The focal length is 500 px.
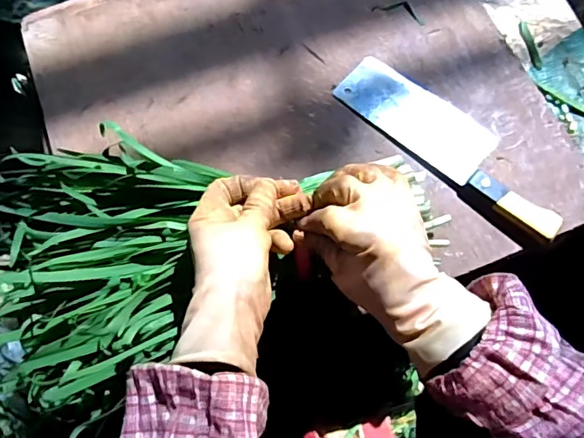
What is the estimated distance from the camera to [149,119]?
55.1 centimetres

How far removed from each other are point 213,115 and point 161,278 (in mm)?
206

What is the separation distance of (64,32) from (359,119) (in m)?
0.367

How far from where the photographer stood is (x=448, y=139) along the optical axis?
51.9 centimetres

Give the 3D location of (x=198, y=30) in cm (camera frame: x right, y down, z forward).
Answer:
(-11.1, -22.4, 58.8)

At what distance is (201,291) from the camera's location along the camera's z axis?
1.150ft

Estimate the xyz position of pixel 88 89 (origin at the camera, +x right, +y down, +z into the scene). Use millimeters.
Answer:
(-233, -148, 569)

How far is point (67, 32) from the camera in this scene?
593 mm

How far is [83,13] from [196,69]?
0.164 meters

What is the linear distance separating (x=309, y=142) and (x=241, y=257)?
0.710ft

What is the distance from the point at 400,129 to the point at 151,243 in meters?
0.284

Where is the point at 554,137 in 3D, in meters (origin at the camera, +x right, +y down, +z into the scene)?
(0.284, -0.088, 0.538)

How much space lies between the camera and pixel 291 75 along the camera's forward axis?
1.846 ft

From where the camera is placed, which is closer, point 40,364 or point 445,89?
point 40,364

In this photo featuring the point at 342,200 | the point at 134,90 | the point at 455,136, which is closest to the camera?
the point at 342,200

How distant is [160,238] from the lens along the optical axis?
0.451 m

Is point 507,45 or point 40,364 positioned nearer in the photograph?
point 40,364

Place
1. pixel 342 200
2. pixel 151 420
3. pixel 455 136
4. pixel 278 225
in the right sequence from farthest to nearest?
pixel 455 136, pixel 278 225, pixel 342 200, pixel 151 420

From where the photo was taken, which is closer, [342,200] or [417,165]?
[342,200]

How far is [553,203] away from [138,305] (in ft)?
1.374

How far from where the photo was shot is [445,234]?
0.500 metres

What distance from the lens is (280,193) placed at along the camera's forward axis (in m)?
0.417

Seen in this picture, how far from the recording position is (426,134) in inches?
20.74
